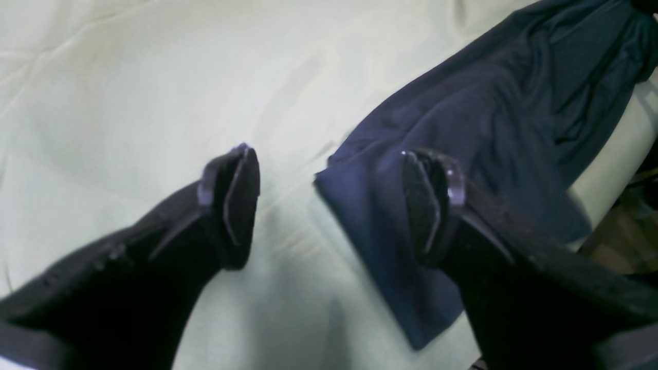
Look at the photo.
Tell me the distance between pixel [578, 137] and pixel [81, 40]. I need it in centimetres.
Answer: 49.4 cm
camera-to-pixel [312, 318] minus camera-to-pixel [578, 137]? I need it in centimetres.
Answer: -5.3 cm
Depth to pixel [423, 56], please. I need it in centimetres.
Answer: 29.8 cm
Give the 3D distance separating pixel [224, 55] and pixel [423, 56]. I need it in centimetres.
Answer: 20.6 cm
